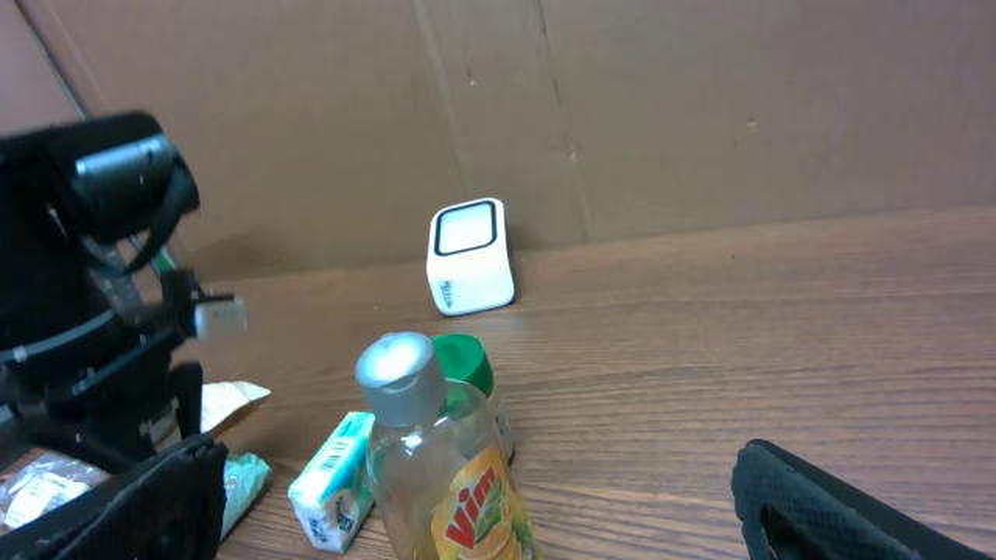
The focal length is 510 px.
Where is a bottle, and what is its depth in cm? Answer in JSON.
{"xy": [452, 506], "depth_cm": 19.6}
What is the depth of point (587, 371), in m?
0.411
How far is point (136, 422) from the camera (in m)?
0.283
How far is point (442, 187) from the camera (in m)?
0.678
